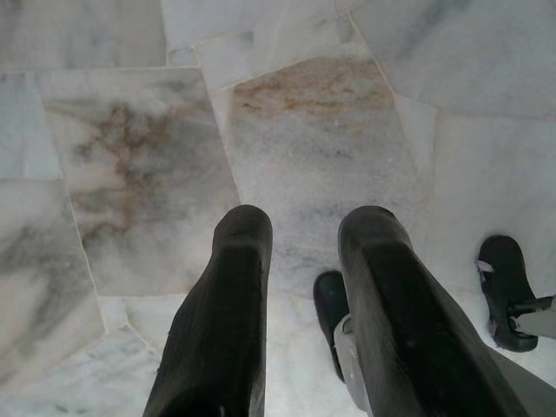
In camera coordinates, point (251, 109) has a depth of 62cm.
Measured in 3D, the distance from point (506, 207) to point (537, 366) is 27cm.
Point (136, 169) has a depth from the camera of 63cm.
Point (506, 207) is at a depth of 59cm.
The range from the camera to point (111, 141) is 64cm.
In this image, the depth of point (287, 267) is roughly 62cm.
